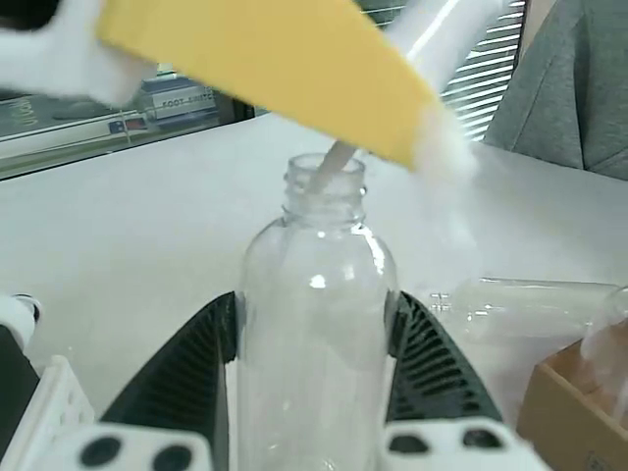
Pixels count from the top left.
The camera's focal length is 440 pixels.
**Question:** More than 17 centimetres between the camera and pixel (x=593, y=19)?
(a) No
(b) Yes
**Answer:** (b) Yes

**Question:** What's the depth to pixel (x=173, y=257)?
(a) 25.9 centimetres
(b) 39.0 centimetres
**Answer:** (b) 39.0 centimetres

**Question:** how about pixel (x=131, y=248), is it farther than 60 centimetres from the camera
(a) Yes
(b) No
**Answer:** (b) No

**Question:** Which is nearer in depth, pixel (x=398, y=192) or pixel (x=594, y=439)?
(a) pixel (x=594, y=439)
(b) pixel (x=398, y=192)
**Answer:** (a) pixel (x=594, y=439)

